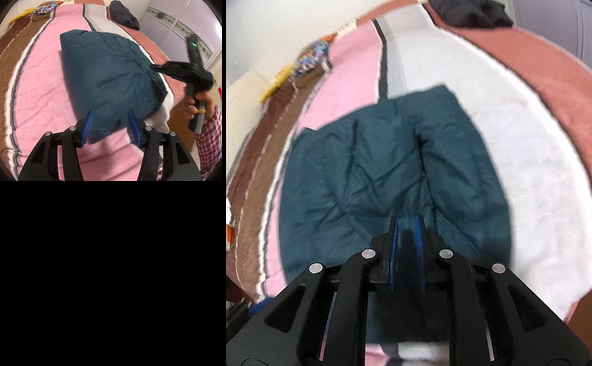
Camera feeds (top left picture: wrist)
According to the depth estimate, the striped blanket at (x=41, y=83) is 202 millimetres from the camera.
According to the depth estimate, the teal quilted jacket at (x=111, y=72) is 172 millimetres from the camera.
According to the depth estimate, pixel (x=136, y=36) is 657 millimetres from the camera.
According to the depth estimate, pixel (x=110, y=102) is 154 millimetres from the camera.
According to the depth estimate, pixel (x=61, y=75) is 241 millimetres from the camera.
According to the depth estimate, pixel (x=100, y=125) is 146 millimetres from the camera.
